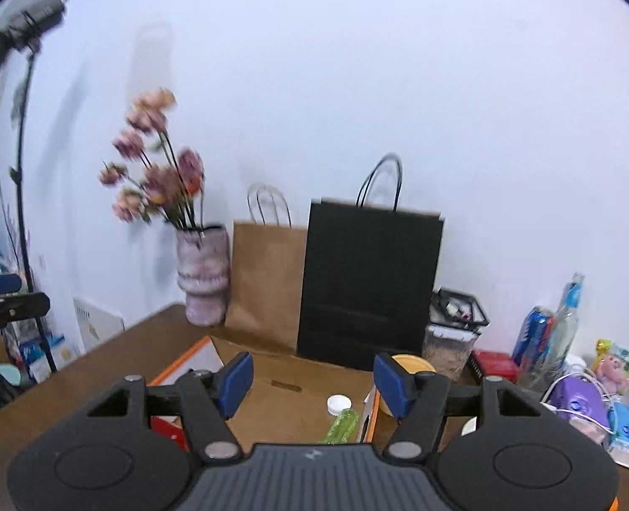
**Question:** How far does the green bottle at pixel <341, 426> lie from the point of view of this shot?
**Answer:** 42.7 cm

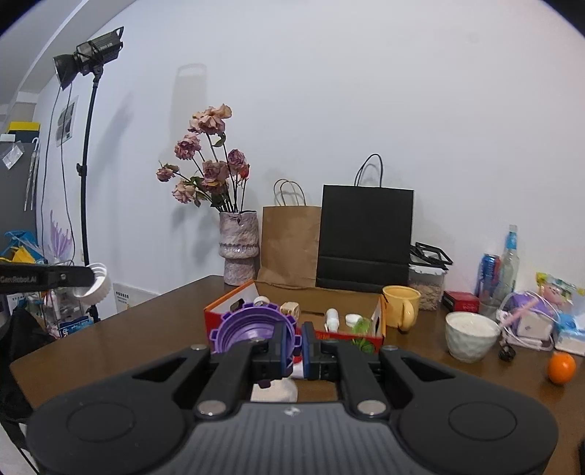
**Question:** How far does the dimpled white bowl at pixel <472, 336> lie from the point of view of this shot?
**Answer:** 40.4 cm

